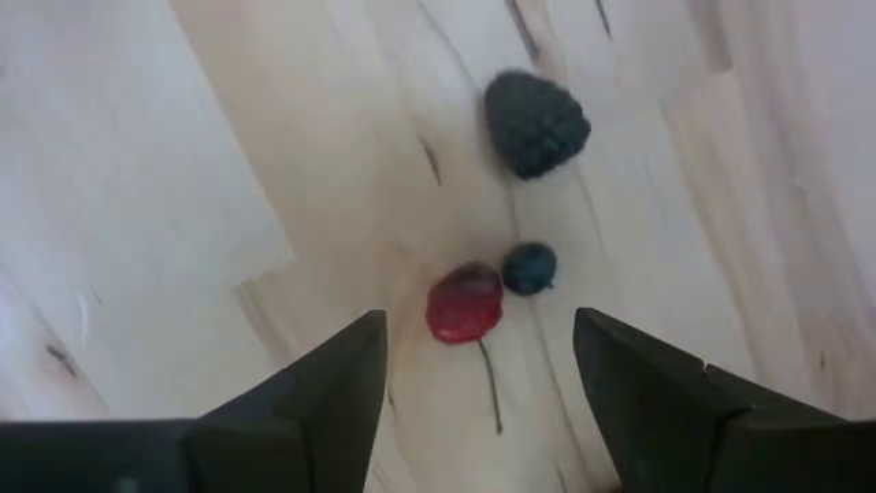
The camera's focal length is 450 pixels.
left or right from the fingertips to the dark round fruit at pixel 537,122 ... Right.
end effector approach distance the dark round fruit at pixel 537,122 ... 14 mm.
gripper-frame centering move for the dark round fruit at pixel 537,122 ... 13 mm right, 46 mm up.
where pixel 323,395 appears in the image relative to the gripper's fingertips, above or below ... Below.
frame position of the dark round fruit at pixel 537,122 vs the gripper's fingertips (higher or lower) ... Higher.
